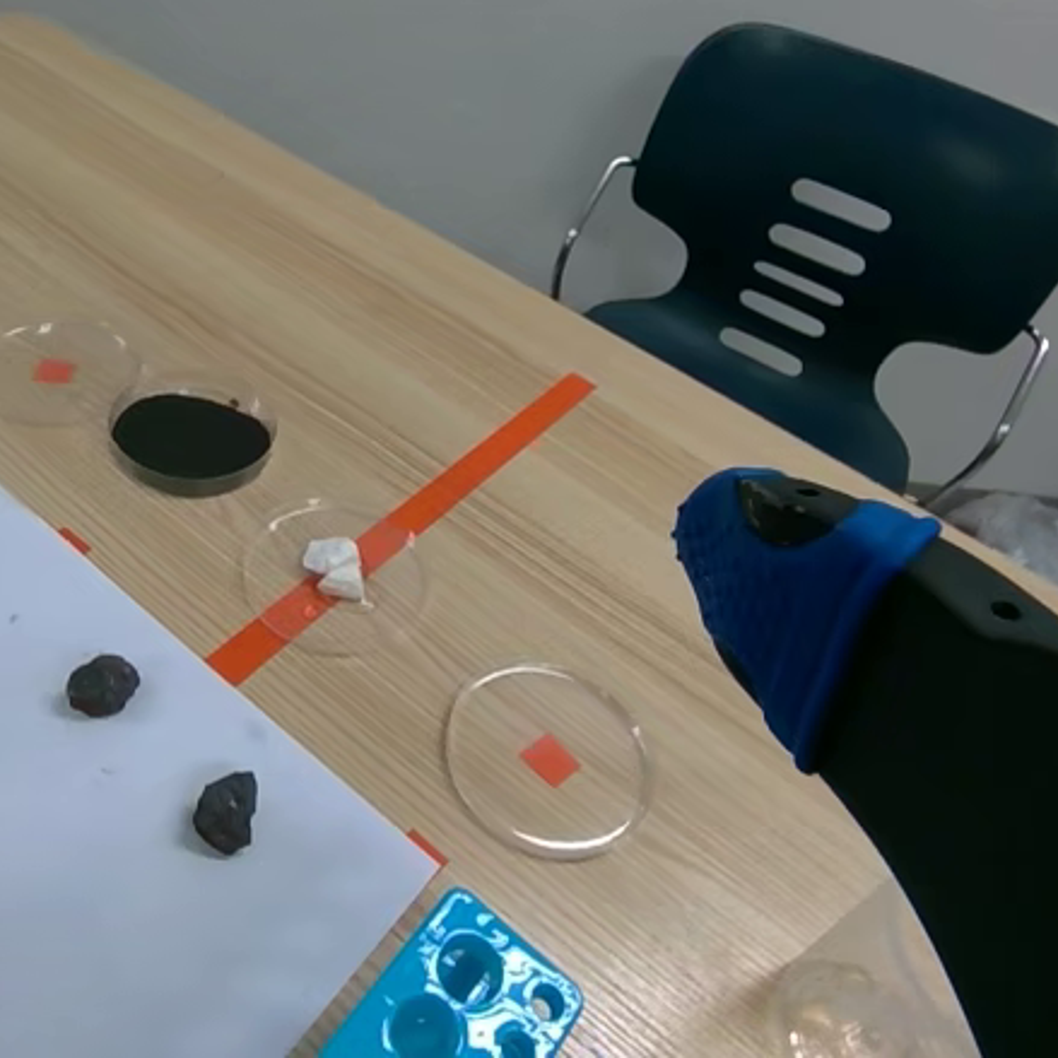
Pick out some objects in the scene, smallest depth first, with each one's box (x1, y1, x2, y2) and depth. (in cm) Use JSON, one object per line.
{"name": "blue plastic tray", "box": [321, 889, 583, 1058], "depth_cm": 26.8}
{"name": "clear plastic cup", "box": [769, 880, 978, 1058], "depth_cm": 32.5}
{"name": "dark grey rock", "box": [193, 771, 258, 856], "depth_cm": 34.9}
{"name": "dark grey rock", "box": [67, 656, 140, 718], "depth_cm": 37.8}
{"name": "clear petri dish", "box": [443, 663, 653, 860], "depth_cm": 40.8}
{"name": "white chunk", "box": [316, 559, 364, 603], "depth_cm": 44.4}
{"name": "white chunk", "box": [301, 537, 359, 576], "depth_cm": 45.1}
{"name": "clear petri dish", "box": [243, 499, 427, 656], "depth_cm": 46.6}
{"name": "petri dish with black powder", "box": [111, 374, 277, 499], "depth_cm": 50.4}

